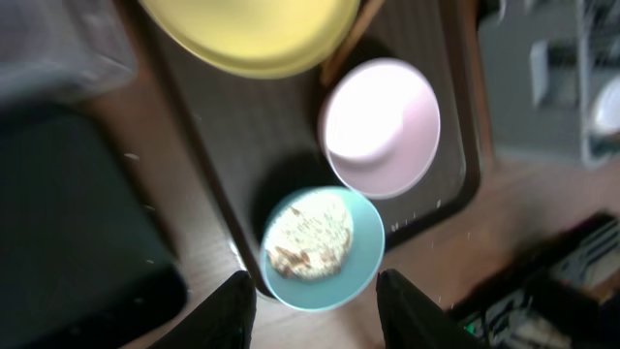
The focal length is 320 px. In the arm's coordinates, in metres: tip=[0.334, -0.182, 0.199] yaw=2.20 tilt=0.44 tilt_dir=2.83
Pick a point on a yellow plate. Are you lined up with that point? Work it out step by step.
Yellow plate: pixel (263, 39)
Going straight down, the gripper lands at: (229, 169)
Offset right in the image ≈ 0.034 m
Offset up in the image ≈ 0.113 m
Image right, in the arm's axes = (cos(yaw), sin(yaw)) = (cos(2.20), sin(2.20)) = (-0.589, 0.808)
Image up, in the arm's axes = (-sin(yaw), cos(yaw)) = (-0.808, -0.589)
Move = offset right × image right + offset up × image up = 0.034 × (-0.589, 0.808) + 0.113 × (-0.808, -0.589) = (-0.111, -0.039) m
New position = tip + move = (0.334, -0.182) + (-0.111, -0.039) = (0.223, -0.221) m
Distance to move = √((-0.111)² + (-0.039)²) = 0.118 m
Lined up (within 0.02 m)? 0.118 ≥ 0.02, so no
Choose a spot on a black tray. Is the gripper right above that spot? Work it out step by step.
Black tray: pixel (248, 117)
Going straight down, the gripper lands at: (229, 169)
Offset right in the image ≈ 0.019 m
Offset up in the image ≈ 0.045 m
Image right, in the arm's axes = (cos(yaw), sin(yaw)) = (cos(2.20), sin(2.20)) = (-0.589, 0.808)
Image up, in the arm's axes = (-sin(yaw), cos(yaw)) = (-0.808, -0.589)
Move = offset right × image right + offset up × image up = 0.019 × (-0.589, 0.808) + 0.045 × (-0.808, -0.589) = (-0.048, -0.011) m
New position = tip + move = (0.334, -0.182) + (-0.048, -0.011) = (0.286, -0.193) m
Distance to move = √((-0.048)² + (-0.011)²) = 0.049 m
Lined up (within 0.02 m)? 0.049 ≥ 0.02, so no
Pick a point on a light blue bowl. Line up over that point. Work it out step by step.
Light blue bowl: pixel (317, 296)
Going straight down, the gripper lands at: (229, 169)
Offset right in the image ≈ 0.077 m
Offset up in the image ≈ -0.130 m
Image right, in the arm's axes = (cos(yaw), sin(yaw)) = (cos(2.20), sin(2.20)) = (-0.589, 0.808)
Image up, in the arm's axes = (-sin(yaw), cos(yaw)) = (-0.808, -0.589)
Move = offset right × image right + offset up × image up = 0.077 × (-0.589, 0.808) + (-0.130) × (-0.808, -0.589) = (0.060, 0.139) m
New position = tip + move = (0.334, -0.182) + (0.060, 0.139) = (0.394, -0.043) m
Distance to move = √(0.060² + 0.139²) = 0.151 m
Lined up to begin with (within 0.02 m)? 0.151 ≥ 0.02, so no
